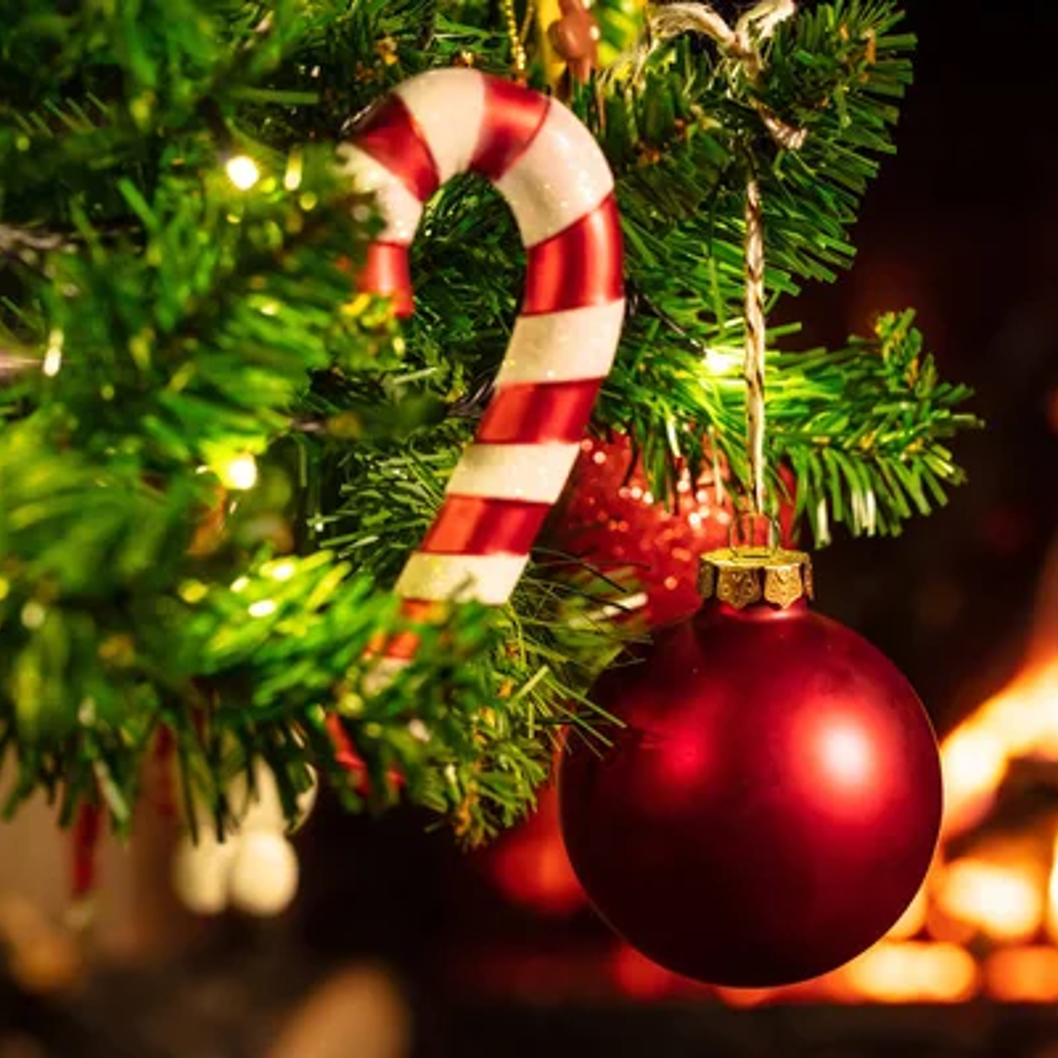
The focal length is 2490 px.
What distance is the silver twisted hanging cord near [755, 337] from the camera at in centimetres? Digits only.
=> 41.5
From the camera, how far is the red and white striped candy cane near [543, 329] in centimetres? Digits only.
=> 38.2
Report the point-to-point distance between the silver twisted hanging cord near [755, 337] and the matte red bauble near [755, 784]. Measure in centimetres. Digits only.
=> 7.6
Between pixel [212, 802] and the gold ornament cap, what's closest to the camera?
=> pixel [212, 802]
